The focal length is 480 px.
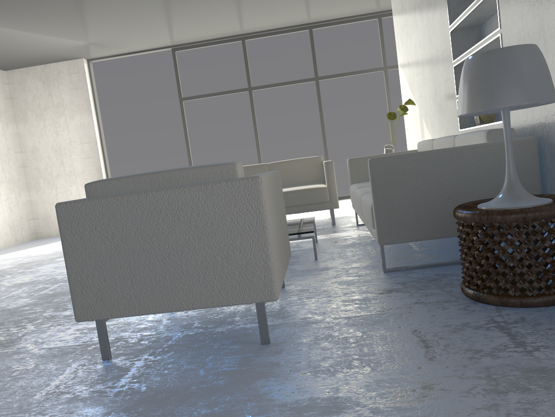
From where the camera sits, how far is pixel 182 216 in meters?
1.66

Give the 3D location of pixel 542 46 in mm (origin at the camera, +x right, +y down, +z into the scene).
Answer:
(1208, -734, 2188)

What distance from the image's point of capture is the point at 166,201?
1.66 metres

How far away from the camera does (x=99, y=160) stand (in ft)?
23.0

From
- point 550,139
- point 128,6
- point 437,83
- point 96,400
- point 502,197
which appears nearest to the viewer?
point 96,400

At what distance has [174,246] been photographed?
66.0 inches

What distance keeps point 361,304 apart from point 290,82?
530cm

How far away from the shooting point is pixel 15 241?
6.75 m

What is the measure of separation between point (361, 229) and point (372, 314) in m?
2.13

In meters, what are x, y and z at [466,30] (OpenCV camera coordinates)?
(1.38, -1.30, 3.51)

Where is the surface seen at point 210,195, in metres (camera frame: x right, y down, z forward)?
(-0.23, -0.04, 1.65)

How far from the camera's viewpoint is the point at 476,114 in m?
2.01

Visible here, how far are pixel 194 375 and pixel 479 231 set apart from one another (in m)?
1.14

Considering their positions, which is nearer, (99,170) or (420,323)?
(420,323)

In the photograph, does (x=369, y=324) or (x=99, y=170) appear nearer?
(x=369, y=324)

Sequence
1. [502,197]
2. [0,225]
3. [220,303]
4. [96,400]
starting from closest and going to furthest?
[96,400] < [220,303] < [502,197] < [0,225]

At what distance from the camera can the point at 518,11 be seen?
239 centimetres

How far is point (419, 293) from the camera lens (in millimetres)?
2050

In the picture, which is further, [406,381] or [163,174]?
[163,174]

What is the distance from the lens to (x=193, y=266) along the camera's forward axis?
168cm

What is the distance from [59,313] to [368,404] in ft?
6.34

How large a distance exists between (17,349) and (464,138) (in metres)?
2.48

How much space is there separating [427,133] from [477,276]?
3045mm
